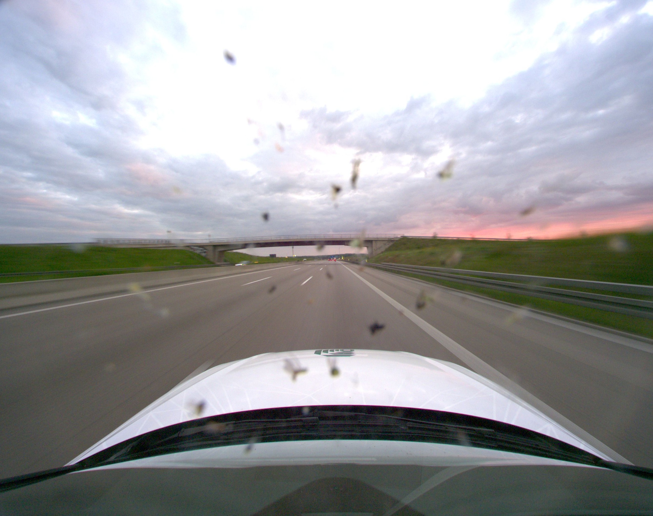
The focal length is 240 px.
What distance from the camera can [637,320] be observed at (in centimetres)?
519

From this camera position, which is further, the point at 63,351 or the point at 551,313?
the point at 551,313

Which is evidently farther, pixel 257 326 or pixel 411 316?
pixel 411 316

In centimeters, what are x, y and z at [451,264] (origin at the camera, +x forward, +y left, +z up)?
(1988, -981, -64)

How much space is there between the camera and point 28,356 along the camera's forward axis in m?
3.90

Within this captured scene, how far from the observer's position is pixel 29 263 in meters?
27.1

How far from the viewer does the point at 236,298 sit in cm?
957

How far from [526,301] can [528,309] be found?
0.65m

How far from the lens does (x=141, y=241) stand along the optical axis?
49173mm

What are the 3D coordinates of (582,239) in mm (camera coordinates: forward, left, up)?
(12367, -12718, 829)

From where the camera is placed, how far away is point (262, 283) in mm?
15087

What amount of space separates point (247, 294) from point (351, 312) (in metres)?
5.43

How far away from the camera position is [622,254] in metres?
9.00

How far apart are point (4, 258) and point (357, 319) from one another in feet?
132

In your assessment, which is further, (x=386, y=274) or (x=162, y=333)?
(x=386, y=274)

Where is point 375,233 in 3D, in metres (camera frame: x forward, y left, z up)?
(66.59, -12.20, 6.15)

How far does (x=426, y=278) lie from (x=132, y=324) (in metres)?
14.5

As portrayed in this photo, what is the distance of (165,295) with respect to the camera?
10441 mm

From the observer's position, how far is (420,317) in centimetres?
614

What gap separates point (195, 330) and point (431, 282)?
12202 mm

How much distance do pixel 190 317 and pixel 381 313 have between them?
16.6 ft

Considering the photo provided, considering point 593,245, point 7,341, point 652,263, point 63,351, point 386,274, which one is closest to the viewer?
point 63,351

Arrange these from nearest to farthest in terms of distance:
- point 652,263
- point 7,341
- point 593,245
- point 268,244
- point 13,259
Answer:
point 7,341 → point 652,263 → point 593,245 → point 13,259 → point 268,244
